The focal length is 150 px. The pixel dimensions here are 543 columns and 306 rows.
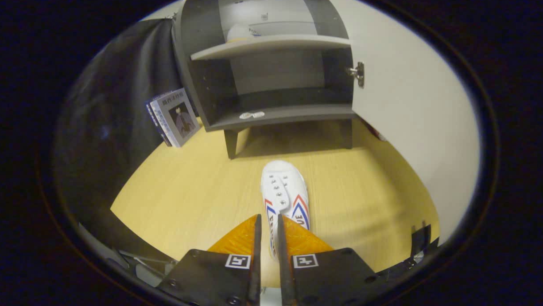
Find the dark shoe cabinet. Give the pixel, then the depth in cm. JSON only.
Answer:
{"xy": [268, 82], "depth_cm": 49.6}

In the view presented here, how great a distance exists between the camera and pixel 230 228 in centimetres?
23.8

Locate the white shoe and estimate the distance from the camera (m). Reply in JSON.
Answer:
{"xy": [285, 194], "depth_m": 0.214}

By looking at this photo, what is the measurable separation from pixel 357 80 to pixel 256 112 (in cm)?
24.9

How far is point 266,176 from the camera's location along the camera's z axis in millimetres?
254

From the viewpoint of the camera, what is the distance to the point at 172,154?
48.0 centimetres

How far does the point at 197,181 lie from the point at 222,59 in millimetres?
441

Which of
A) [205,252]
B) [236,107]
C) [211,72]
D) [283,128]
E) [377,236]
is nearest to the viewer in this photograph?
[205,252]

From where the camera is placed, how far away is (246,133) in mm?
498

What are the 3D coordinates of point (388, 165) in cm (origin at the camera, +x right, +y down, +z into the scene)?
(30.8, 3.3, 28.9)

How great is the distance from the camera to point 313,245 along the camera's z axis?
0.08 metres

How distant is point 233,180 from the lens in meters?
0.34

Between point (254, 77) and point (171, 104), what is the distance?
34.3 centimetres

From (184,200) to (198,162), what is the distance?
157mm

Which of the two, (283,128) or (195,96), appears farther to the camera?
(283,128)

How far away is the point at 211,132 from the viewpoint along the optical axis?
56.0 cm

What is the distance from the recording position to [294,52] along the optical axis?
400 millimetres

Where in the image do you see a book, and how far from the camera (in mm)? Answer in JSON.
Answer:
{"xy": [174, 120], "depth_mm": 470}

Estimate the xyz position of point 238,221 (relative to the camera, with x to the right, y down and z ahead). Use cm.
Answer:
(-6.6, 15.2, 25.0)

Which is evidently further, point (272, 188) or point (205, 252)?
point (272, 188)
